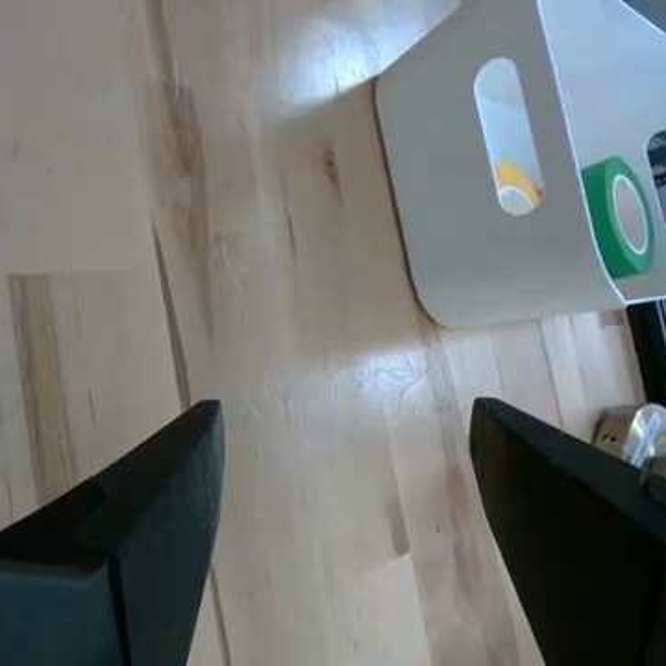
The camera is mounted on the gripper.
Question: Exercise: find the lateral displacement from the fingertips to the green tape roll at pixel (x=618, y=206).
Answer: 15.0cm to the right.

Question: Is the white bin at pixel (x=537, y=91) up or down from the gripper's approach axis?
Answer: Up.

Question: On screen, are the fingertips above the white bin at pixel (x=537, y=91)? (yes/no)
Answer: No.

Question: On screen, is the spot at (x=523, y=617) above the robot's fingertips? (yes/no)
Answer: No.

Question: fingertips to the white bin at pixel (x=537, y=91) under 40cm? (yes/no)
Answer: Yes.

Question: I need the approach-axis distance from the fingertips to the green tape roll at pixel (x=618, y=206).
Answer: 21.5cm.

